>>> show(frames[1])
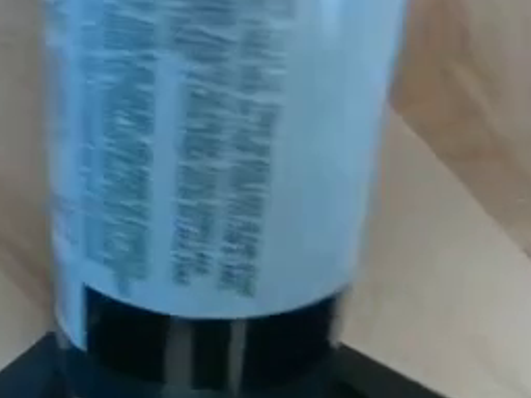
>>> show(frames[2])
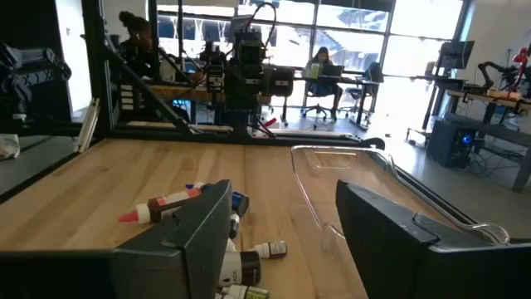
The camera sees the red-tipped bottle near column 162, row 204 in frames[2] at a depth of 15 inches.
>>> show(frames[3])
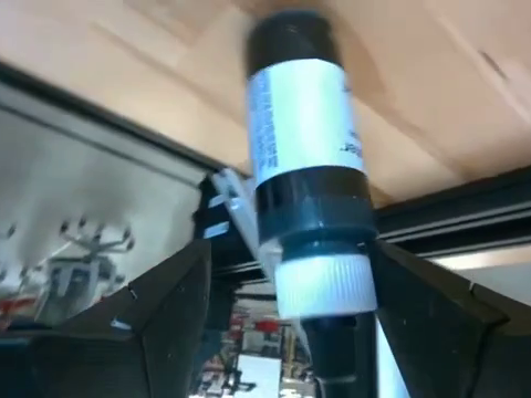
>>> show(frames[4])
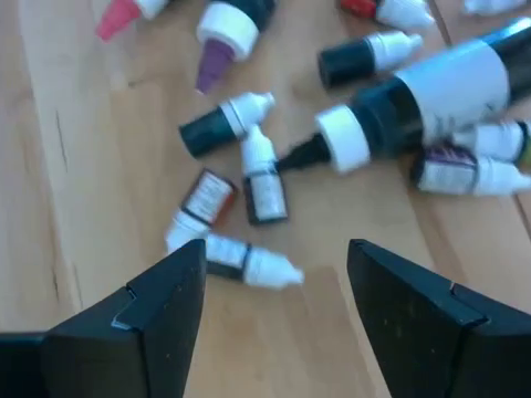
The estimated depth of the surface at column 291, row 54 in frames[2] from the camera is 151 inches.
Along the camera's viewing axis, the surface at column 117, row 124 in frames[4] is 8 inches out.
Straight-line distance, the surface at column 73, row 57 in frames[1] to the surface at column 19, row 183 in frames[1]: 1 inch.
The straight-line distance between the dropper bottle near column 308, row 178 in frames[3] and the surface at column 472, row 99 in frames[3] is 4 inches.
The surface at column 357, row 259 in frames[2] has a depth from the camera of 4 inches.
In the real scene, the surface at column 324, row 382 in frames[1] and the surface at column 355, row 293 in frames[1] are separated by 1 inch, point to point.
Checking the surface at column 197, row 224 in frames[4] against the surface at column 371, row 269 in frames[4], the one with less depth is the surface at column 371, row 269 in frames[4].
